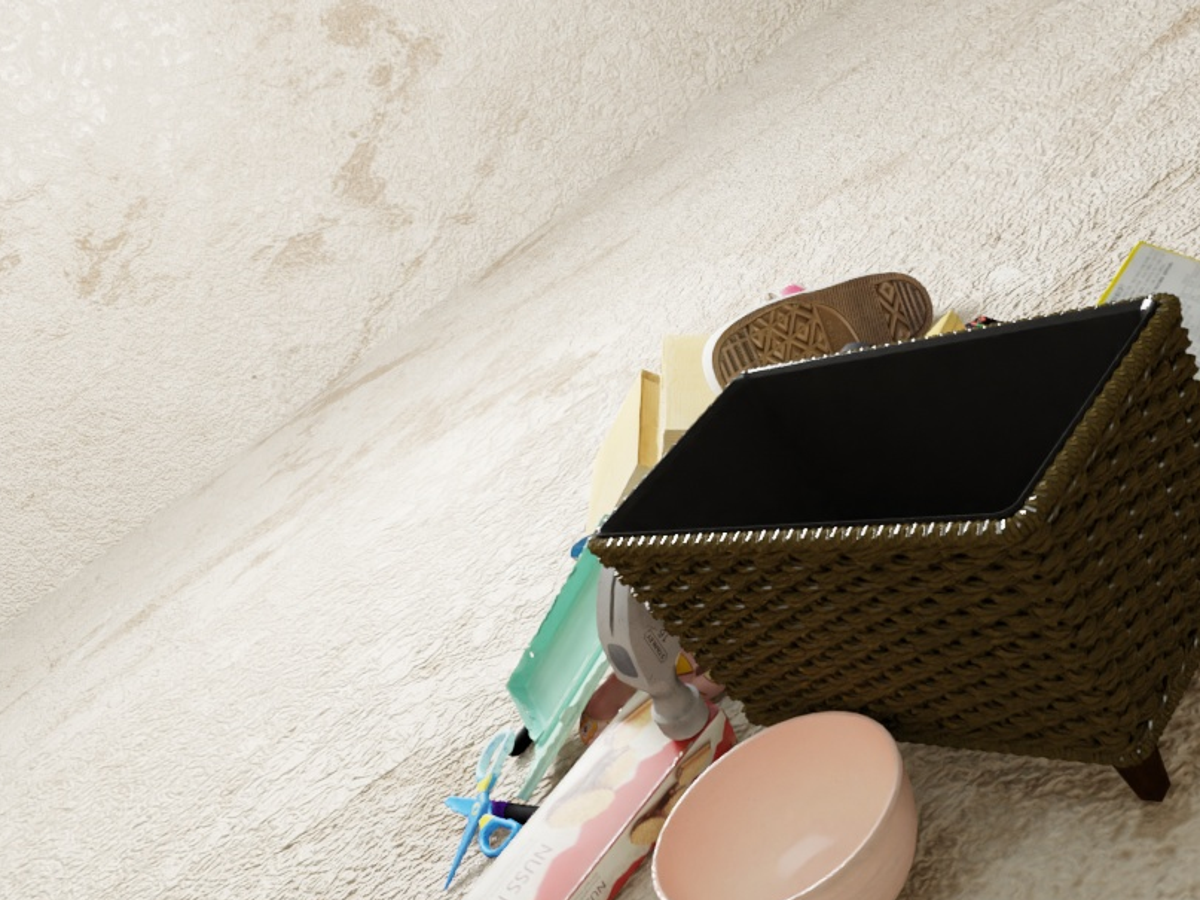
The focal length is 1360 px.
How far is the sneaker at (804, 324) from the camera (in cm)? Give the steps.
Opposite edges: (705, 354), (930, 296)
True size across the view ≈ 21.9 cm
Size in the image = sqrt((930 - 705)^2 + (354 - 296)^2) = 232 px
Depth = focal length * true size / size in the image = 1360 * 21.9 / 232 = 128.4 cm
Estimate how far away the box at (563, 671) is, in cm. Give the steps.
Opposite edges: (581, 544), (510, 797)
True size across the view ≈ 19.5 cm
Size in the image = sqrt((581 - 510)^2 + (797 - 544)^2) = 263 px
Depth = focal length * true size / size in the image = 1360 * 19.5 / 263 = 100.8 cm
